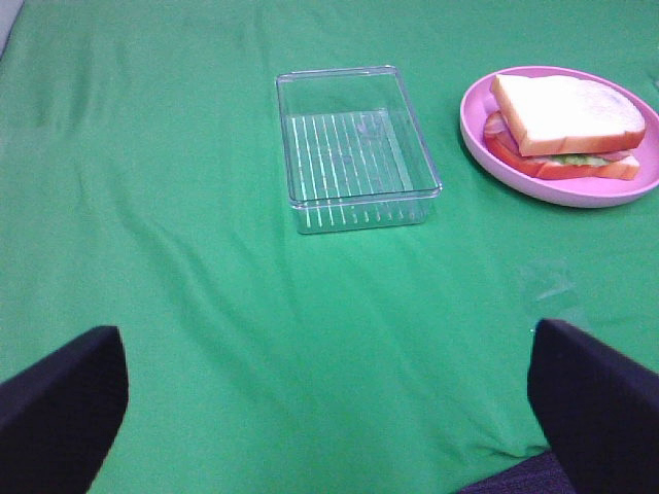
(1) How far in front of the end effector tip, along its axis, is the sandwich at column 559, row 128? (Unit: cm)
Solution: Roughly 37.8 cm.
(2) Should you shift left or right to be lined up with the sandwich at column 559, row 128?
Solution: Right.
